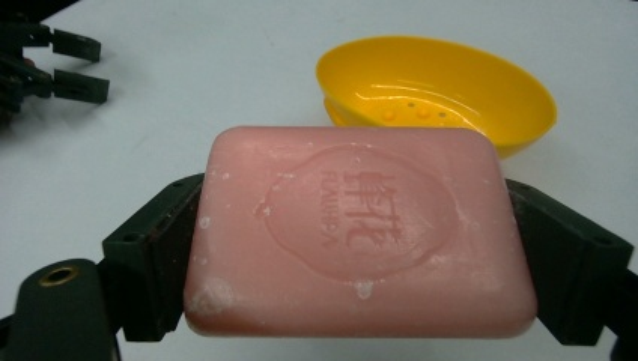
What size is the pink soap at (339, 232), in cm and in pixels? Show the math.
True span ~ 7.4 cm
Edge pixels: (196, 232), (516, 232)
Apparent span = 516 - 196 = 320 px
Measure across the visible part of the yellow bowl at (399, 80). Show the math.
True span ~ 12.5 cm
Edge pixels: (316, 69), (556, 114)
Apparent span = sqrt((556 - 316)**2 + (114 - 69)**2) = 244 px
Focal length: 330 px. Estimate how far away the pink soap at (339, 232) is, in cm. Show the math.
Depth = focal length * true span / apparent span = 330 * 7.4 / 320 = 7.6 cm
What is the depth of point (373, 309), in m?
0.066
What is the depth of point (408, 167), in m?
0.081
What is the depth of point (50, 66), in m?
0.358
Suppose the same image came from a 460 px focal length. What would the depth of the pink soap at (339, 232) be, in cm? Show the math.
Depth = focal length * true span / apparent span = 460 * 7.4 / 320 = 10.6 cm
